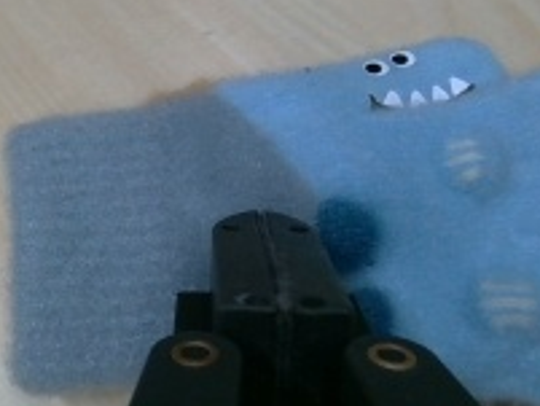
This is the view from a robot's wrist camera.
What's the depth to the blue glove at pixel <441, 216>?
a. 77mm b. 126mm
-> b.
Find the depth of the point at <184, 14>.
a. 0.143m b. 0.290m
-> a.
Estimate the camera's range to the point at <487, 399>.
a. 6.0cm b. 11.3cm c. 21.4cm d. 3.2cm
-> b.
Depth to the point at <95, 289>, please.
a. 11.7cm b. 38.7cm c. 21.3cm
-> a.
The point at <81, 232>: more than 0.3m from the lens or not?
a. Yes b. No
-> b.
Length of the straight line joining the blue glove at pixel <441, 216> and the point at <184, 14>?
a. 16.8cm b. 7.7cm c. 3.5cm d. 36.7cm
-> b.
